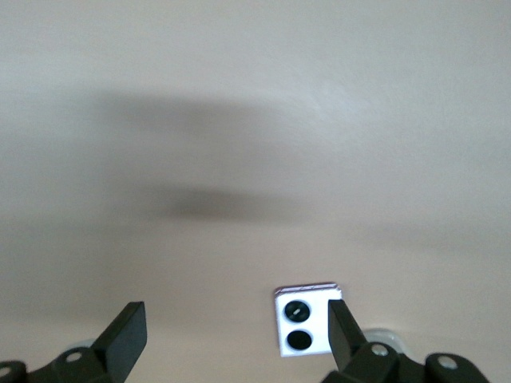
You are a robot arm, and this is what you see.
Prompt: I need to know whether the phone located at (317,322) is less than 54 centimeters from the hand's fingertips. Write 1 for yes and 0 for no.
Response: 1

